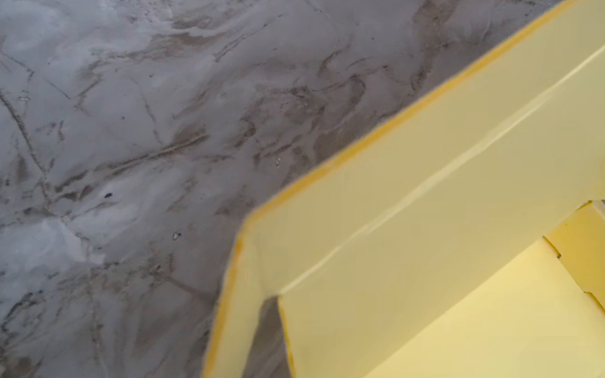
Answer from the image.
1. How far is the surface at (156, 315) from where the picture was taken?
21.6 cm
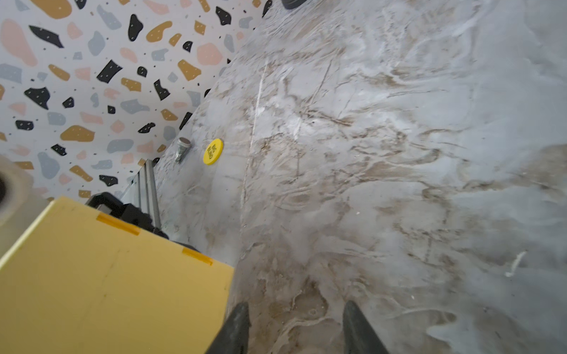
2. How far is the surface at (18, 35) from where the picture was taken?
48.2 cm
